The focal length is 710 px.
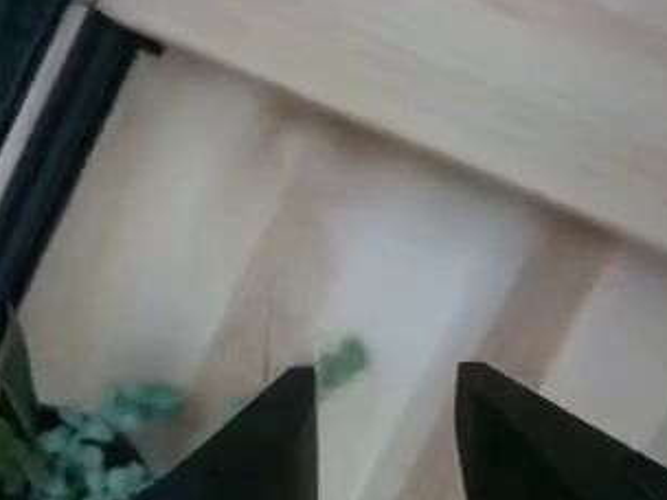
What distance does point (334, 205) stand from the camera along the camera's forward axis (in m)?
0.305

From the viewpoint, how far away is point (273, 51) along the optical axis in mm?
270

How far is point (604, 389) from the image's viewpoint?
0.271 m

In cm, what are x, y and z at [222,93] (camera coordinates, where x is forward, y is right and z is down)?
(32.3, -5.0, -7.1)

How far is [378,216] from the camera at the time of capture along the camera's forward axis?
0.983 ft

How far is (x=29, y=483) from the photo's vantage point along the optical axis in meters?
0.242

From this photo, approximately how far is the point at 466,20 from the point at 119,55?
0.162m

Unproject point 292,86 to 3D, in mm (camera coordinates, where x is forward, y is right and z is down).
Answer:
(267, -15, -61)

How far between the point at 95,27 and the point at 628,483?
1.015 ft

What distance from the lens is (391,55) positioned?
259 mm

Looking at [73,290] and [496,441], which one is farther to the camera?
[73,290]

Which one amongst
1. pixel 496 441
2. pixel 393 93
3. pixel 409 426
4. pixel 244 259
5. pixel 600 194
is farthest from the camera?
pixel 244 259

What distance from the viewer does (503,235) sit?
11.28 inches

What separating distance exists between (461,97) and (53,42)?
0.646 ft

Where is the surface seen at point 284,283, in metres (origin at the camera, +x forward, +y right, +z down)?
(0.306, -0.021, 0.015)

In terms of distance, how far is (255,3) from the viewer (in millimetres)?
274

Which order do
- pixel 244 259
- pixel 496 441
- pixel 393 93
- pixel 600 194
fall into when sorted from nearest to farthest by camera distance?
1. pixel 496 441
2. pixel 600 194
3. pixel 393 93
4. pixel 244 259

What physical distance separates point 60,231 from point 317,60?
15.4cm

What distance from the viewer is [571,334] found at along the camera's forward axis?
276 mm

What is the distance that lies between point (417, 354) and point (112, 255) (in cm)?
14.7

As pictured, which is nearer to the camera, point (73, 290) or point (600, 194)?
point (600, 194)

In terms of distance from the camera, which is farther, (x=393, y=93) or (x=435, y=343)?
(x=435, y=343)

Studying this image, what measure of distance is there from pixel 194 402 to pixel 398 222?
0.119 m
